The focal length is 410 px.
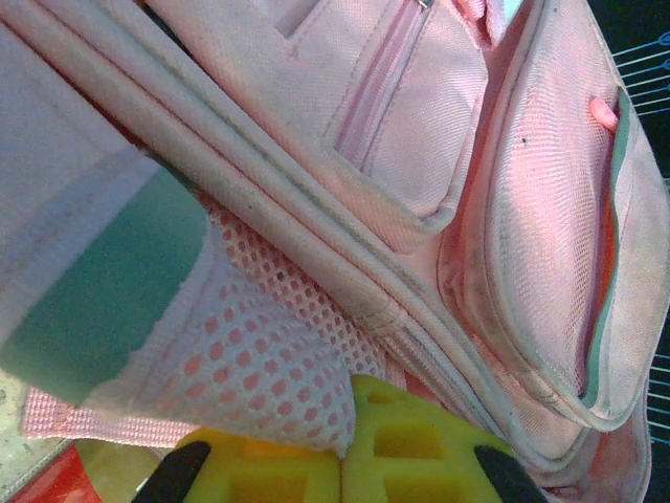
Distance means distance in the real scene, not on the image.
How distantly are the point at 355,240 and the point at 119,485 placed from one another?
0.406ft

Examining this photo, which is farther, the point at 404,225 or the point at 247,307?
the point at 404,225

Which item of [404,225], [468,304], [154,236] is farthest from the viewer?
[468,304]

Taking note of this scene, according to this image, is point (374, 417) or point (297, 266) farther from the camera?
point (297, 266)

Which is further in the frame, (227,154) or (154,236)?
(227,154)

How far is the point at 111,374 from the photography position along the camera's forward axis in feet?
0.160

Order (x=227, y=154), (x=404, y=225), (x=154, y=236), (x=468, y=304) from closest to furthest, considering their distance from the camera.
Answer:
(x=154, y=236), (x=227, y=154), (x=404, y=225), (x=468, y=304)

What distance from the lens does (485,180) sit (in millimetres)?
141

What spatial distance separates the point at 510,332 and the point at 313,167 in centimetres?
9.2

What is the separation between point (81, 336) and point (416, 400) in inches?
2.26

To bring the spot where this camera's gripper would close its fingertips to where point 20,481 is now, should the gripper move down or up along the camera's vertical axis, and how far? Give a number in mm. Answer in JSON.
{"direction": "down", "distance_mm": 34}

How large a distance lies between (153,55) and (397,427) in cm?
7.4

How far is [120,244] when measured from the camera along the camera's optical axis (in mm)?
51

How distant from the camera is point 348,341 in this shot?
9.8 cm

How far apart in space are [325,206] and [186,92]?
34 mm

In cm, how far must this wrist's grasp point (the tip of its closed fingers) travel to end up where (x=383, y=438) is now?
2.3

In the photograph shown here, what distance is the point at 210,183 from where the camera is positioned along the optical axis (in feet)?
0.246

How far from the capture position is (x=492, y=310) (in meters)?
0.136

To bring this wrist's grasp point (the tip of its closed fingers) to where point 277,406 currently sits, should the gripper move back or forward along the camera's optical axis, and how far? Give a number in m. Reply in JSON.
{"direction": "back", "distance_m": 0.035}

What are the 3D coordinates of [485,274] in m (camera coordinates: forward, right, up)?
(0.134, 0.049, -0.008)

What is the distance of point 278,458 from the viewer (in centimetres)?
5.9

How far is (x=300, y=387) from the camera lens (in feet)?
0.198

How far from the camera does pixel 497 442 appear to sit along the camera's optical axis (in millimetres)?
64

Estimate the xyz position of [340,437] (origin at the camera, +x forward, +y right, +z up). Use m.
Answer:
(0.064, 0.001, -0.029)

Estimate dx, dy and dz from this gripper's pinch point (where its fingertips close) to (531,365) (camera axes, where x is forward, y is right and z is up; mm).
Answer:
(51, 69, -6)

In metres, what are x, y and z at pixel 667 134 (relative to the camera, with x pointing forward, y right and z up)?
(0.549, 0.453, 0.158)

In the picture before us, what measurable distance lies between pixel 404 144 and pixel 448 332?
55 mm
